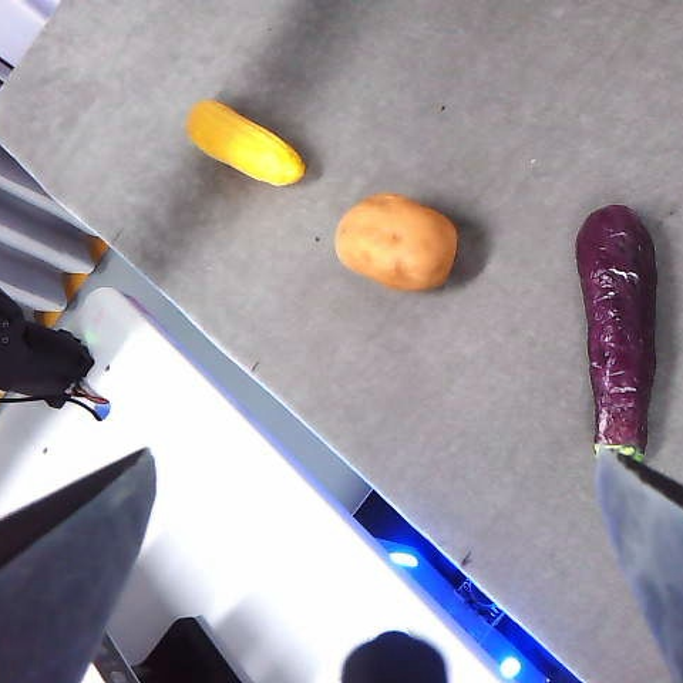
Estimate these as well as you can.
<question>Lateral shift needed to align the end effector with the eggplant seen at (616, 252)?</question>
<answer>0.135 metres right</answer>
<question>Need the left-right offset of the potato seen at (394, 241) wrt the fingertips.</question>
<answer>0.007 metres right</answer>
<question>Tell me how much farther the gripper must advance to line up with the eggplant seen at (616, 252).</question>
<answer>~0.250 metres</answer>
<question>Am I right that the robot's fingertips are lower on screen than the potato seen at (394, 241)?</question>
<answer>yes</answer>
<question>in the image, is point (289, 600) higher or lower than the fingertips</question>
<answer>lower</answer>
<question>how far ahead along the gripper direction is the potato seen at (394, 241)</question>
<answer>~0.300 metres</answer>
